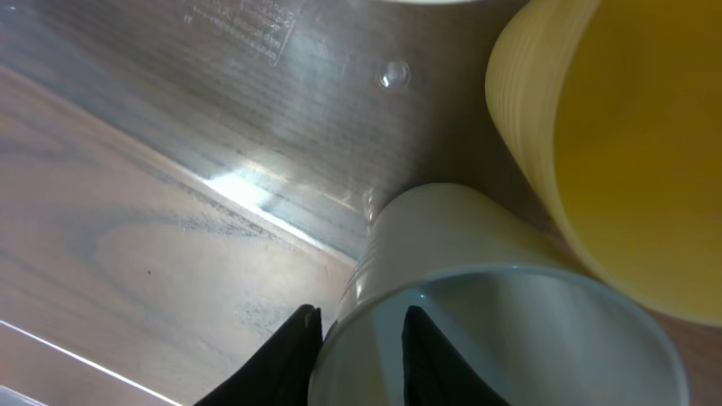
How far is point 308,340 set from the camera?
0.081 metres

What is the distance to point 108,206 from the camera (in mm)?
170

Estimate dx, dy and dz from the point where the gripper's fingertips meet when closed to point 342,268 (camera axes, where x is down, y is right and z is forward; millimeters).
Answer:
(-3, -7, 76)

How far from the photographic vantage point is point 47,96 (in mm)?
153

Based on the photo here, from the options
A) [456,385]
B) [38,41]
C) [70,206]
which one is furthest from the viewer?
[70,206]

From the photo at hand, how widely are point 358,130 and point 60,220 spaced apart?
151 mm

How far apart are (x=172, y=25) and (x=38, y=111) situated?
74 mm

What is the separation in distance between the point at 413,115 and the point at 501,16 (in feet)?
0.149

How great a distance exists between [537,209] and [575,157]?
26 mm

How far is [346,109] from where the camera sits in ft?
0.472

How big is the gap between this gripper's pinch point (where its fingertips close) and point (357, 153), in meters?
0.077

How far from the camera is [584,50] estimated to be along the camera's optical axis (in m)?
0.128

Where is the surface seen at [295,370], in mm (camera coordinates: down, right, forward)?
(33, -12, 71)

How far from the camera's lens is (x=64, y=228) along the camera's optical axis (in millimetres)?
176

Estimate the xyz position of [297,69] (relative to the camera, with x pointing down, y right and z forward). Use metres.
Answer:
(-0.051, -0.023, 0.140)

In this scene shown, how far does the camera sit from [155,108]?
0.150 m

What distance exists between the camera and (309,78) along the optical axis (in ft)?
0.461

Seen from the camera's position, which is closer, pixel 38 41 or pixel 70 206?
pixel 38 41

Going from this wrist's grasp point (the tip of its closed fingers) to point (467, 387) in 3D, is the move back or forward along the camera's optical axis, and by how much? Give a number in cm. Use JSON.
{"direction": "back", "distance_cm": 3.3}

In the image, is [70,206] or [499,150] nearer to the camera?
[499,150]

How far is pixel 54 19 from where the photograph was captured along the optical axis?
0.141 metres

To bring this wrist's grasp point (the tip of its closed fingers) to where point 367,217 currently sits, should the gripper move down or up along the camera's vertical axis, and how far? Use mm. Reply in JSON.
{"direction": "up", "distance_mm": 28}

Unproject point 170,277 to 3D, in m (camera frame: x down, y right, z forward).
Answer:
(0.038, -0.093, 0.181)

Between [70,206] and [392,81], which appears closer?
[392,81]

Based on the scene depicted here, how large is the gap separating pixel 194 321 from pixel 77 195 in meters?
0.083

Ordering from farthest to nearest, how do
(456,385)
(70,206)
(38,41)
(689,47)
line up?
(70,206), (38,41), (689,47), (456,385)

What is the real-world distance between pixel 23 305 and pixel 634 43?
0.306 m
